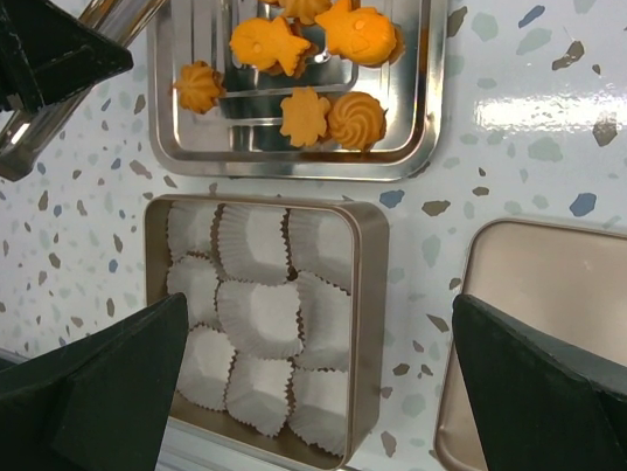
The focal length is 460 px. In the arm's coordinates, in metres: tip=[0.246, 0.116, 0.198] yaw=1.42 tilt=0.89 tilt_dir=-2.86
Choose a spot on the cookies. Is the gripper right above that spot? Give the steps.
Cookies: pixel (267, 43)
Where the gripper would land: (448, 252)
Error right in the image ~ -0.129 m
Error up in the image ~ 0.150 m
Image right, in the arm's axes = (cos(yaw), sin(yaw)) = (cos(1.42), sin(1.42)) = (0.150, 0.989)
Image up, in the arm's axes = (-sin(yaw), cos(yaw)) = (-0.989, 0.150)
Move = error right * image right + error up * image up = -0.129 * (0.150, 0.989) + 0.150 * (-0.989, 0.150) = (-0.168, -0.105) m
Target = tip + move = (0.246, 0.116) + (-0.168, -0.105) = (0.078, 0.011) m
Length of the move = sqrt((-0.168)**2 + (-0.105)**2) = 0.198 m
Lined up (within 0.02 m)? 0.198 >= 0.02, so no
